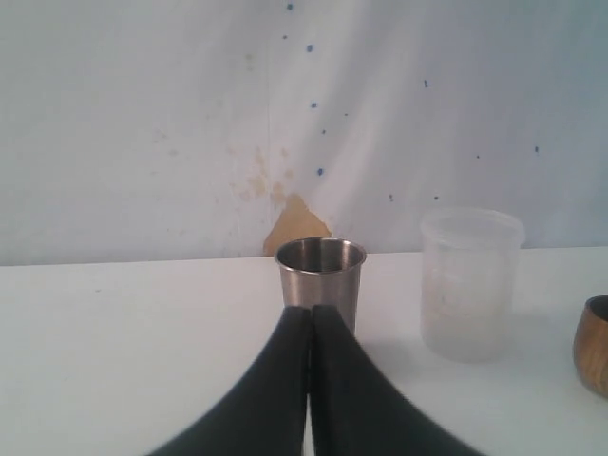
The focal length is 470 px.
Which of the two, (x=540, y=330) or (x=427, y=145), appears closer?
(x=540, y=330)

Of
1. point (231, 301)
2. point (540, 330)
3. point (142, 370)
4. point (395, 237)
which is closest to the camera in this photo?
point (142, 370)

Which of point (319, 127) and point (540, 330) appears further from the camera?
point (319, 127)

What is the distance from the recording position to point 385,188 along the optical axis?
721 millimetres

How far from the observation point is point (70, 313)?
1.884 ft

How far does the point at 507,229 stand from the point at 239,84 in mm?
406

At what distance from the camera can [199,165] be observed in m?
0.700

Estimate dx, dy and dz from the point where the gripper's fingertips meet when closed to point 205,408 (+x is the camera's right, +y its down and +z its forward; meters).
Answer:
(-0.085, 0.143, 0.289)

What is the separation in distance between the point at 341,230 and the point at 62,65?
46.5 cm

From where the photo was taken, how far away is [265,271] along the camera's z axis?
686 mm

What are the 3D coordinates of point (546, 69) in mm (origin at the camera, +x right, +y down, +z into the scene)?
(348, -196, 674)

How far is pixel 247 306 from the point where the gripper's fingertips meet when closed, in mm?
479

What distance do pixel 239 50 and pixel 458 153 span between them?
1.161ft

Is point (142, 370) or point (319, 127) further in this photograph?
point (319, 127)

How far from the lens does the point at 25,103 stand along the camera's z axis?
0.665 meters

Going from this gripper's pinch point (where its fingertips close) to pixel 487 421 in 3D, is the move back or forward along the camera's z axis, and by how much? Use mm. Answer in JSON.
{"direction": "forward", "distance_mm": 271}

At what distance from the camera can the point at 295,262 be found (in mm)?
479

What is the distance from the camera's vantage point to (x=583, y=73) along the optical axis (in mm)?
677

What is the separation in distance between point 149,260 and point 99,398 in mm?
336

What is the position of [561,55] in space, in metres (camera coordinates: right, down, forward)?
(0.367, -0.215, 0.668)

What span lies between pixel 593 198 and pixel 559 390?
42.1 cm

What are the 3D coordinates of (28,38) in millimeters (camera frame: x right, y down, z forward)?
(-370, -229, 639)

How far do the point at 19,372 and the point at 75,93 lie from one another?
1.256 ft

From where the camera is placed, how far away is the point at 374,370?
0.283ft

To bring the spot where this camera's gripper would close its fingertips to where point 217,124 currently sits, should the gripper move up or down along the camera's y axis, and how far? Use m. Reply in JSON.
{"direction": "up", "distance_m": 0.152}

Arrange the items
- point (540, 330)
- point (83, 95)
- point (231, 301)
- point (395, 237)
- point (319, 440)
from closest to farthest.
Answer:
point (319, 440), point (540, 330), point (231, 301), point (83, 95), point (395, 237)

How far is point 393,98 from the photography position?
0.680 metres
